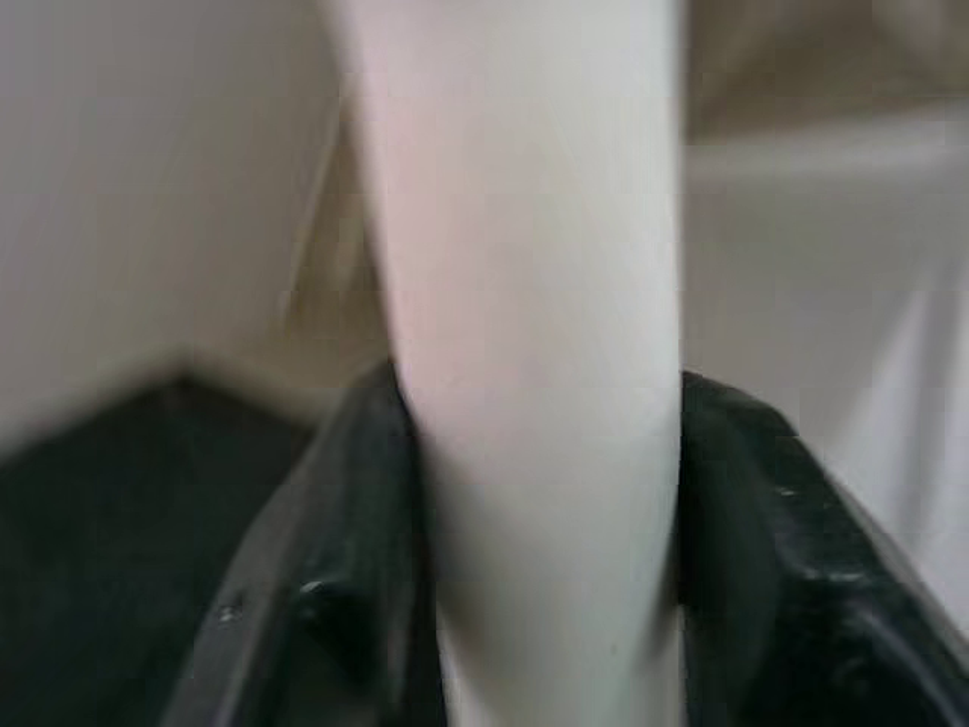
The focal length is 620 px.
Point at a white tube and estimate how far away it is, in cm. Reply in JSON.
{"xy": [520, 129], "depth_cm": 6.1}
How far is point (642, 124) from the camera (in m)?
0.064
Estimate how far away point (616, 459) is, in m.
0.069
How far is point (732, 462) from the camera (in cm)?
6.7
